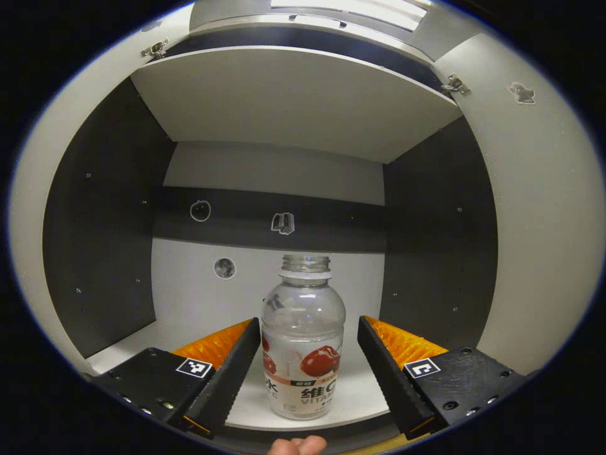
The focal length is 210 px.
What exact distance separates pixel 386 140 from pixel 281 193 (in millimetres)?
226

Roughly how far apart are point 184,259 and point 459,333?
45.4cm

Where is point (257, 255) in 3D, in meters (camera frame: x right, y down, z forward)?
(-0.081, 0.056, 0.345)

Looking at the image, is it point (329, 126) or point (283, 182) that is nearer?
point (329, 126)

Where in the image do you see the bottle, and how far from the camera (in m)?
(303, 344), 0.108 m

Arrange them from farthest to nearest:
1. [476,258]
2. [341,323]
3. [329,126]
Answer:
[329,126]
[476,258]
[341,323]

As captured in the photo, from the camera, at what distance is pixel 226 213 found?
0.34 m

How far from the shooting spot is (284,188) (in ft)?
1.20

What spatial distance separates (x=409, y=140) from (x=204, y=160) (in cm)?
38.8

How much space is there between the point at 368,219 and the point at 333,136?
19.5 cm

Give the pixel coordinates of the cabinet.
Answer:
[312,170]

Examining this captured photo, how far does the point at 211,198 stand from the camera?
1.102 feet

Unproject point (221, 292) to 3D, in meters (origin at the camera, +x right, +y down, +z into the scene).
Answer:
(-0.150, 0.134, 0.329)

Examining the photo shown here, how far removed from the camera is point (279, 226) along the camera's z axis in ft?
1.16

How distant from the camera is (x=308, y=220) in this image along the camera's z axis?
365 millimetres

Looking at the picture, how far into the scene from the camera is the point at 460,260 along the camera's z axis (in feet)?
0.66

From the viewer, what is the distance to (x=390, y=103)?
0.718 feet

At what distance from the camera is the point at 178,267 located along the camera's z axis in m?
0.32

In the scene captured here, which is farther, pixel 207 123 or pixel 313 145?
pixel 313 145
